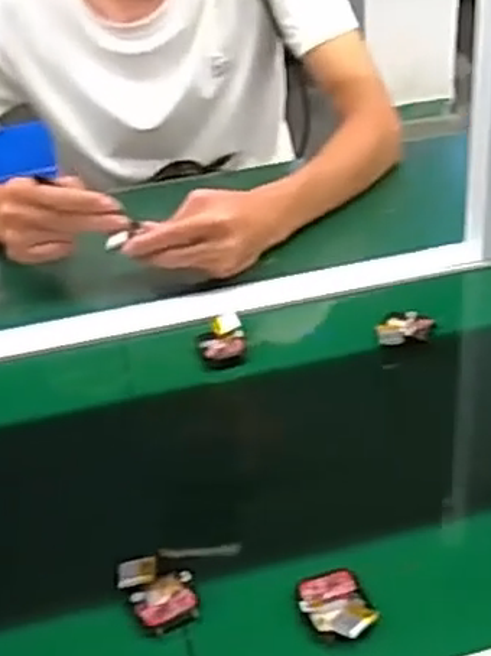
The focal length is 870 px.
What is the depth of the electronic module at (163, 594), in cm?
51.7
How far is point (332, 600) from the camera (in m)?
0.49
